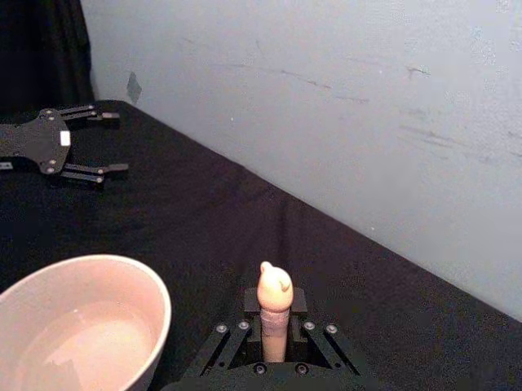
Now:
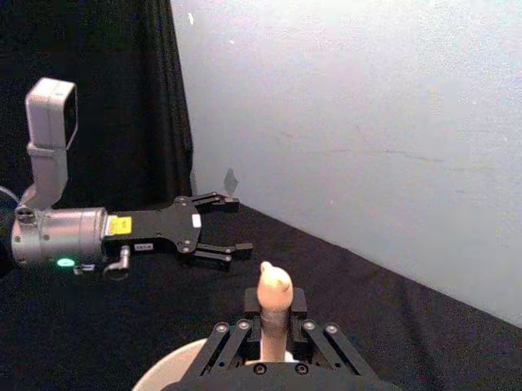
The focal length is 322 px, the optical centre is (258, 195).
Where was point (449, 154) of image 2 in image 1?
[335, 81]
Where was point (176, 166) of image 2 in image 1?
[70, 64]
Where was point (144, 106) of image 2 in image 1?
out of view
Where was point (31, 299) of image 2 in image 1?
out of view
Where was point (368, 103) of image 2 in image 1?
[268, 15]
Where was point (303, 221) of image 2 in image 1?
[206, 136]
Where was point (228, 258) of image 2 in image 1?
[100, 179]
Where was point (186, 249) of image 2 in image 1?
[50, 170]
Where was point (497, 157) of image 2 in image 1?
[373, 90]
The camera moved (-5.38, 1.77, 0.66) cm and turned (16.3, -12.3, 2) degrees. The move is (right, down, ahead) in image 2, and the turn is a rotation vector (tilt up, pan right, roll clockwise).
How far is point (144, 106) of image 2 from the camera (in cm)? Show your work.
Match in image 1: out of view, so can't triangulate
Depth ≈ 89.9 cm
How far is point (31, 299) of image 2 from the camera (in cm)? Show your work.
Match in image 1: out of view, so can't triangulate
Depth ≈ 44.0 cm
